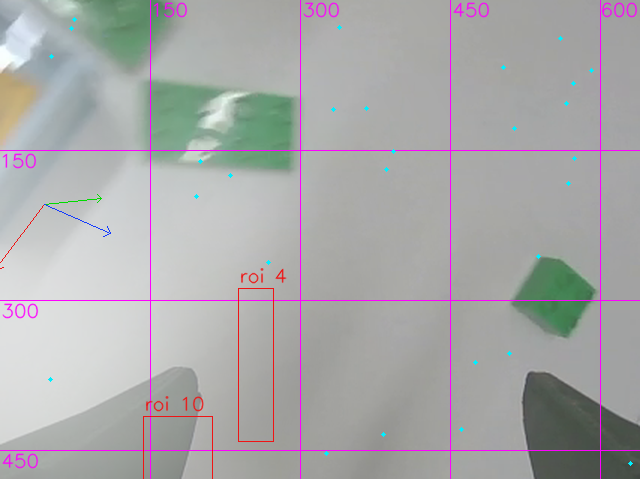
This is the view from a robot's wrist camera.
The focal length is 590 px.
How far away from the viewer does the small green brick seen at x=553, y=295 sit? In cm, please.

The distance between the lens and the small green brick seen at x=553, y=295 is 30.9cm.

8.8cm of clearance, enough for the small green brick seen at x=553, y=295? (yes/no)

yes

